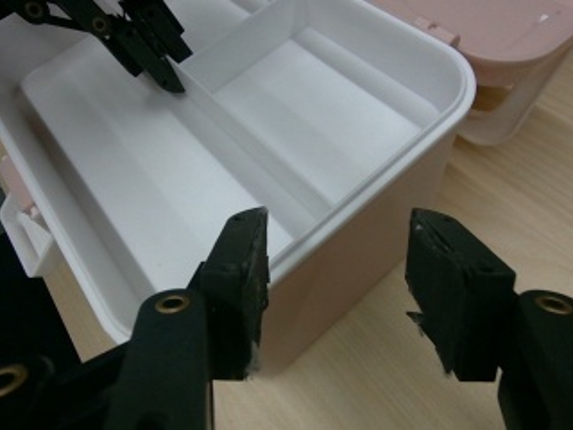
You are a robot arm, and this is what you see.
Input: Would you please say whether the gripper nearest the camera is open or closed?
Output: It is open
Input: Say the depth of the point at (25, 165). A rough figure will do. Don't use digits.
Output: seventeen centimetres
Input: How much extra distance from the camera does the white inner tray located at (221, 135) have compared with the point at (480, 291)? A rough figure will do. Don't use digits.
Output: twelve centimetres
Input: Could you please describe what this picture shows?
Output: Black robotic gripper fingers are positioned around the edge of a pink box with an empty, divided white tray, on a light wood-look surface, with another black gripper reaching into the tray and another pink container nearby.
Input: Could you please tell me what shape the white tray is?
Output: Rectangular with rounded corners
